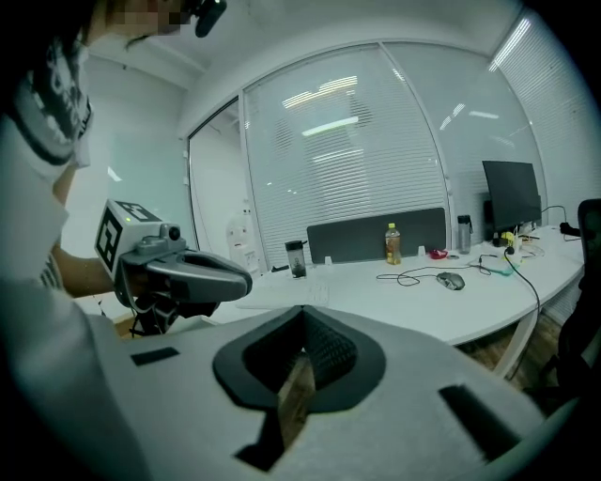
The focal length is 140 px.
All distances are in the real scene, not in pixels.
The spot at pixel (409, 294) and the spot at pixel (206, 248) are 2208 mm apart.
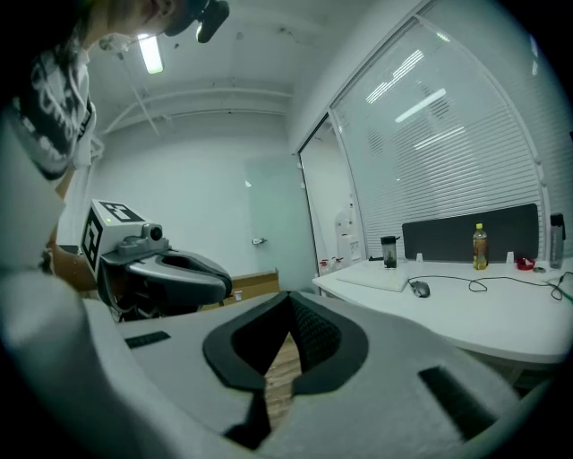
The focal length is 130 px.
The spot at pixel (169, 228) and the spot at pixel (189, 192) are 618 mm apart.
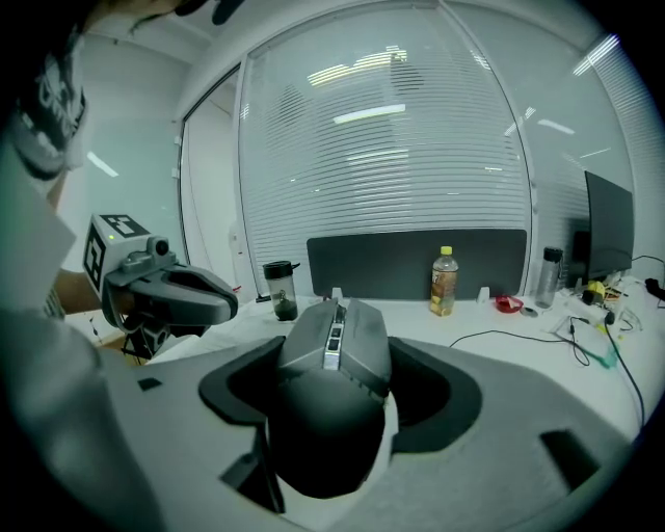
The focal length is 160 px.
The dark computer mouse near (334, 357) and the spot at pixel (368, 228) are 514 mm apart.
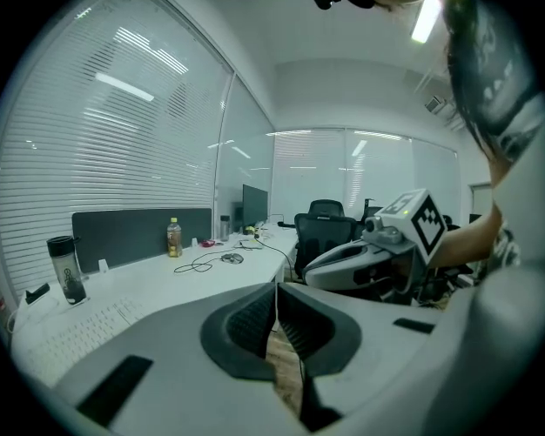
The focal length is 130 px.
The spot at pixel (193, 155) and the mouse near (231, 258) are 710 mm apart.
